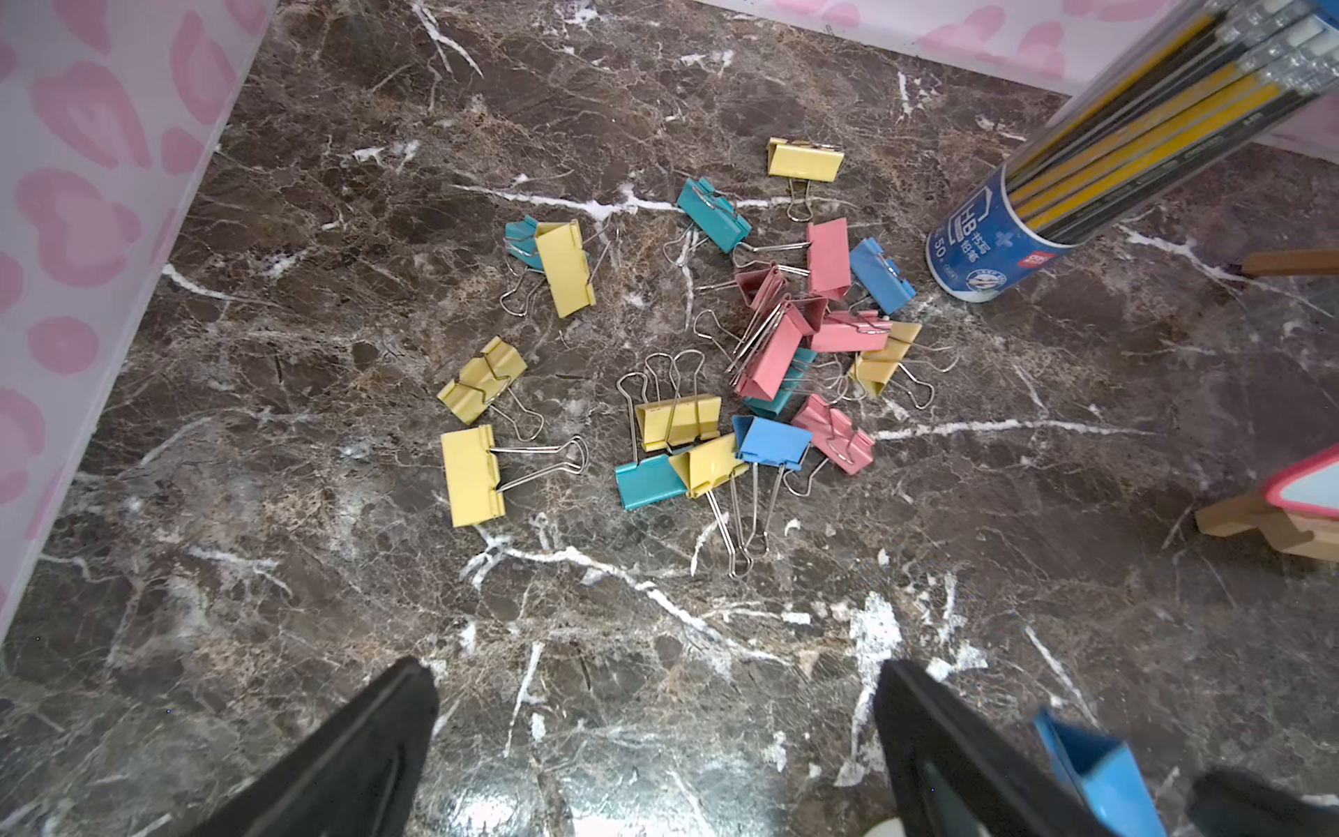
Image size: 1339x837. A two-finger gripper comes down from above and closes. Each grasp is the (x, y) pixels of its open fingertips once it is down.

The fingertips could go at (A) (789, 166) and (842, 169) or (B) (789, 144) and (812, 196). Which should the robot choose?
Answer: B

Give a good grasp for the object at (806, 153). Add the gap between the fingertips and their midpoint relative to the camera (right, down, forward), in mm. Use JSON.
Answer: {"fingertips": [[745, 168], [852, 163]], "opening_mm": 85, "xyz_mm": [109, -177, 353]}

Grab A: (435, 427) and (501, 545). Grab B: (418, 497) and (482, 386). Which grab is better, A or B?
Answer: A

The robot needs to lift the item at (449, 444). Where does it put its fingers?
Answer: [[454, 545], [520, 432]]

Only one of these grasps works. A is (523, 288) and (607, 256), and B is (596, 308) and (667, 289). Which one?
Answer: A

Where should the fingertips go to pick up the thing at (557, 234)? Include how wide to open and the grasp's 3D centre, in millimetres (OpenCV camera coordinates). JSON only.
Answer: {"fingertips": [[529, 282], [600, 261]], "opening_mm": 47, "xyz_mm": [-56, -86, 296]}

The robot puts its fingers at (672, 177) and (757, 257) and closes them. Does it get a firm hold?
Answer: Yes

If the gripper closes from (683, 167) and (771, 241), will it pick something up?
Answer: No

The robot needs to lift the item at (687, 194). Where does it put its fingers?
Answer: [[682, 174], [745, 263]]

